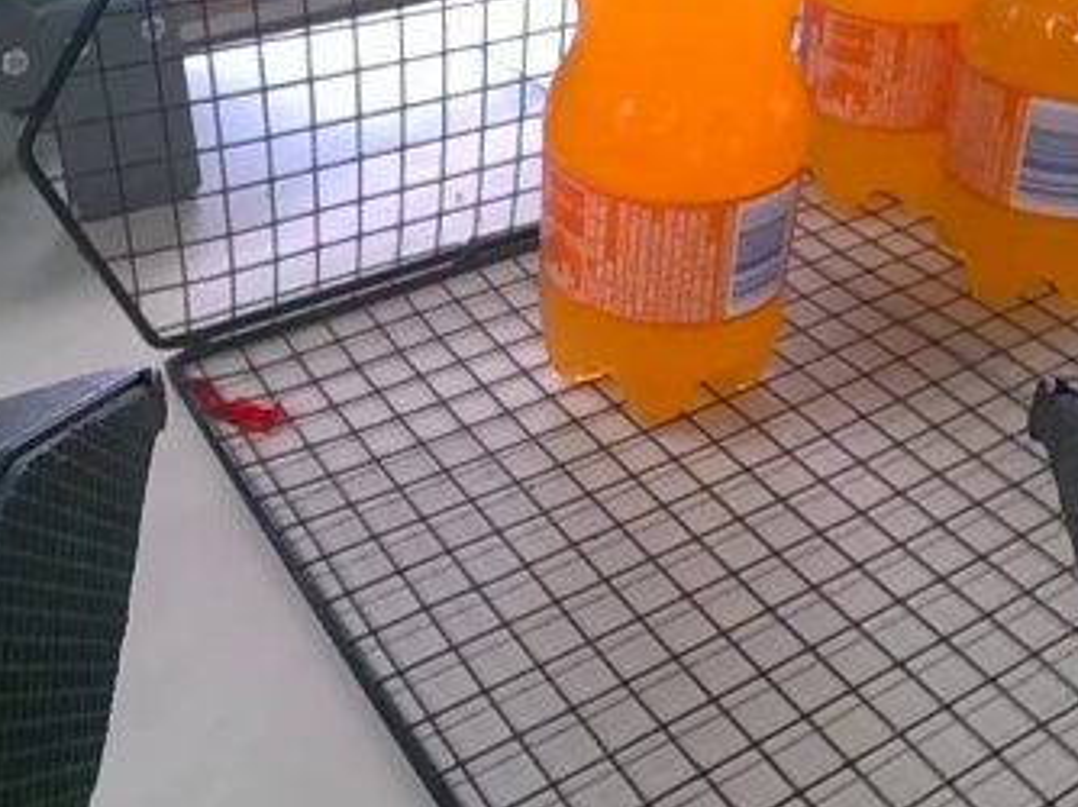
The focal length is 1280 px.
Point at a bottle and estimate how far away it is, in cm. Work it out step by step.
Location: (672, 146)
Edge pixels: (569, 54), (794, 65)
Size in the image = sqrt((794 - 569)**2 + (65 - 54)**2) = 225 px
True size ~ 5.1 cm
Depth = focal length * true size / size in the image = 1280 * 5.1 / 225 = 29.0 cm
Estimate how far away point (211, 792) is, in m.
0.239
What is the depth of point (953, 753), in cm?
23.8
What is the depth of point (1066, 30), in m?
0.313
